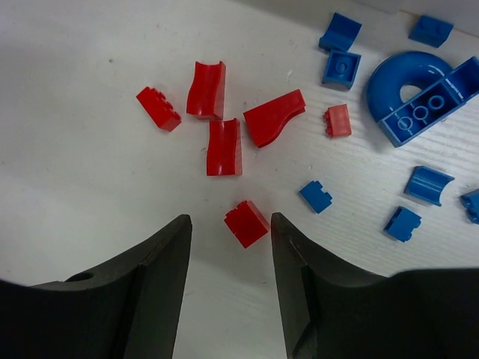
1. To crop the small blue brick at (431, 31) out of the photo while keeping the small blue lego at (319, 200), which edge should you trim from: top or bottom?
Top
2. Suppose a pointer is wrongly resting on the small blue lego at (319, 200) instead of the small blue brick at (431, 31). To fix it, should it slide right or left in the picture?
Right
3. If the gripper moved a little to the left in this view, would it get closer to the small blue lego at (319, 200)?
No
